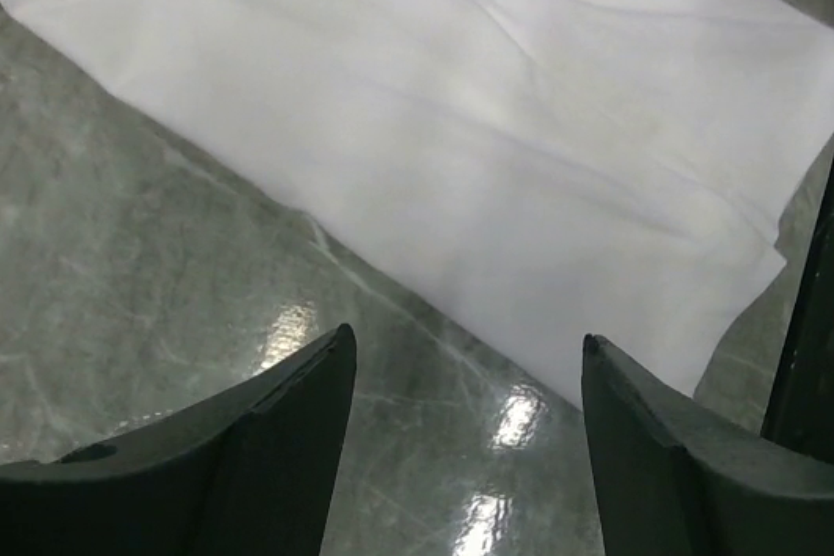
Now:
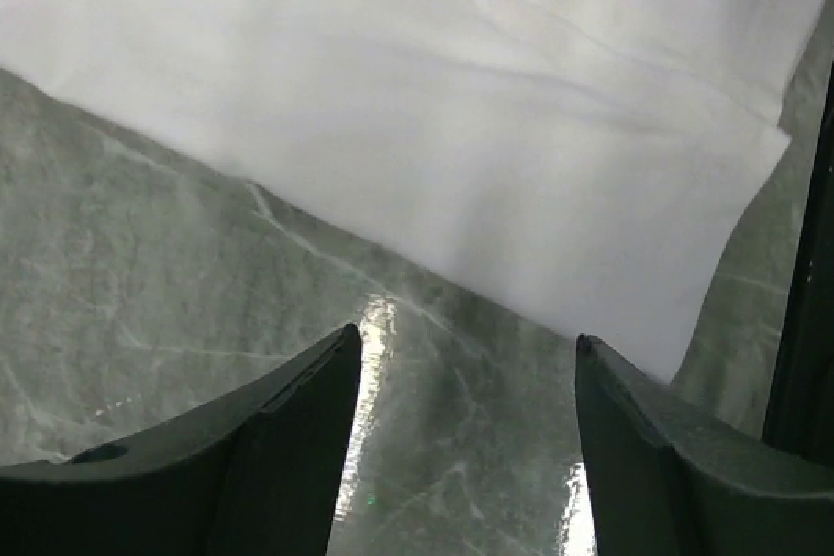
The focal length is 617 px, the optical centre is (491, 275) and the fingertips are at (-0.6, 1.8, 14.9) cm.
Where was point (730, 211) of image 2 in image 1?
[730, 312]
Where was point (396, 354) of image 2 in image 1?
[433, 394]
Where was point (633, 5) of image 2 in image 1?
[669, 119]
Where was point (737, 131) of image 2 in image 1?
[741, 245]
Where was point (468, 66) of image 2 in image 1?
[521, 145]
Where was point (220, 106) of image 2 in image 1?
[286, 136]
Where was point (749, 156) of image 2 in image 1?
[750, 269]
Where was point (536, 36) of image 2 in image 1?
[584, 130]
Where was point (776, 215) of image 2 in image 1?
[771, 308]
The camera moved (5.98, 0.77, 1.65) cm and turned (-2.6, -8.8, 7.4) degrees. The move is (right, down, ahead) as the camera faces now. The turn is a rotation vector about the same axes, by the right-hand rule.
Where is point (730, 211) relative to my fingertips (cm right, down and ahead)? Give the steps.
Same point in image 1: (730, 312)
Lens distortion: small
Corrected for the turn = (730, 312) rotated by (2.6, 8.8, -7.4) degrees = (848, 246)
Disparity in x = 848 - 730 = 118 px
Pixels from centre = 848 - 491 = 357 px
Depth = (focal length × move right - pixels from centre × move ahead) / disparity = (617 × 5.98 - 357 × 1.65) / 118 = (3689.66 - 589.05) / 118 = 3100.61 / 118 = 26.3 cm
Right of the camera = (x - centre x) × depth / focal length = (730 - 491) × 26.3 / 617 = 10.2 cm
Down from the camera = (y - centre y) × depth / focal length = (211 - 275) × 26.3 / 617 = -2.7 cm
Offset = (right, down, depth) - fingertips = (10.2, -2.7, 26.3) - (-0.6, 1.8, 14.9) = (10.8, -4.5, 11.4) cm
Is that point where the fingertips would close? no
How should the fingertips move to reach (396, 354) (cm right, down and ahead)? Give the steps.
Same point in image 1: (433, 394)
Lens distortion: small
Corrected for the turn = (433, 394) rotated by (2.6, 8.8, -7.4) degrees = (542, 365)
Disparity in x = 542 - 396 = 146 px
Pixels from centre = 542 - 491 = 51 px
Depth = (focal length × move right - pixels from centre × move ahead) / disparity = (617 × 5.98 - 51 × 1.65) / 146 = (3689.66 - 84.15) / 146 = 3605.51 / 146 = 24.7 cm
Right of the camera = (x - centre x) × depth / focal length = (396 - 491) × 24.7 / 617 = -3.8 cm
Down from the camera = (y - centre y) × depth / focal length = (354 - 275) × 24.7 / 617 = 3.2 cm
Offset = (right, down, depth) - fingertips = (-3.8, 3.2, 24.7) - (-0.6, 1.8, 14.9) = (-3.2, 1.4, 9.8) cm
Is that point where the fingertips would close? no
